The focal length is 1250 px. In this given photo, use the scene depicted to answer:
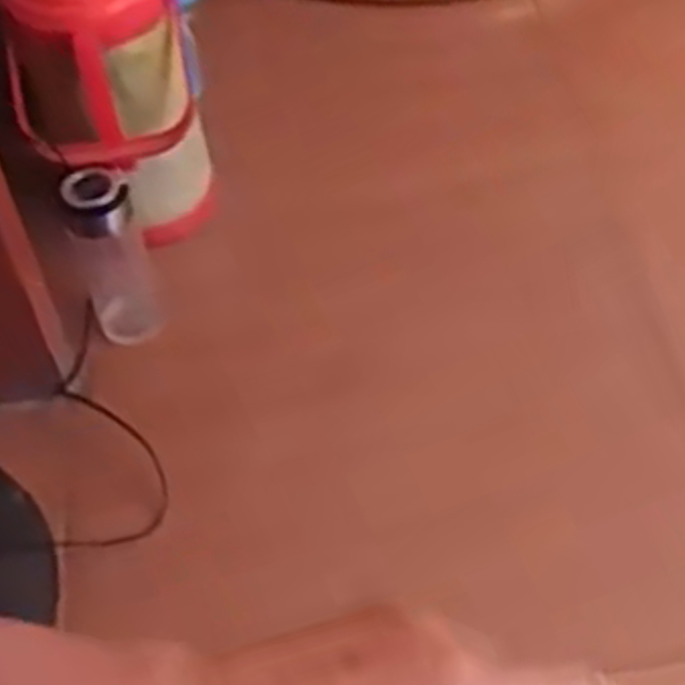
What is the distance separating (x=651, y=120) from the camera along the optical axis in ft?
4.68

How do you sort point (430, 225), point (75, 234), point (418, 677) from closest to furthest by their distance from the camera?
point (418, 677) → point (75, 234) → point (430, 225)

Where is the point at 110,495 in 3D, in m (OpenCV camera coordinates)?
(-0.210, 0.139, 1.148)

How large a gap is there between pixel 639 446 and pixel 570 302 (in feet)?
0.80

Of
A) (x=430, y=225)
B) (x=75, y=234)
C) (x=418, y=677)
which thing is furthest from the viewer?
(x=430, y=225)

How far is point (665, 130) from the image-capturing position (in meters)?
1.42

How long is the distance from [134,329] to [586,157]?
544mm

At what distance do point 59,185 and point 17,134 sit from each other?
0.182 feet

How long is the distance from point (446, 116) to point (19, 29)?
49.2 centimetres

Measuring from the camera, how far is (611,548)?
43.69 inches

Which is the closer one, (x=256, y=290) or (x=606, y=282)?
(x=256, y=290)

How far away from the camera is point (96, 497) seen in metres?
1.15

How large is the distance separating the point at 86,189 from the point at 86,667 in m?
0.76

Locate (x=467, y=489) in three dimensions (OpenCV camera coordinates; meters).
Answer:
(0.116, 0.137, 1.159)

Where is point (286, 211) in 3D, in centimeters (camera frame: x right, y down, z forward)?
(-5.4, -12.9, 124.6)

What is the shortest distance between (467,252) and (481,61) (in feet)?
0.88

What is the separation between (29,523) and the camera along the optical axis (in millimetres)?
1166

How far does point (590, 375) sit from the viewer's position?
4.292ft

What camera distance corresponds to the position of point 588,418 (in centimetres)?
124.6

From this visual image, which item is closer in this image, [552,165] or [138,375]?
[138,375]

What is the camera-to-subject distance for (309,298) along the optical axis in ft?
4.00

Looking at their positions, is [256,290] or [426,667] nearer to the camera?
[426,667]

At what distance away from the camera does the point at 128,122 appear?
1.21 meters
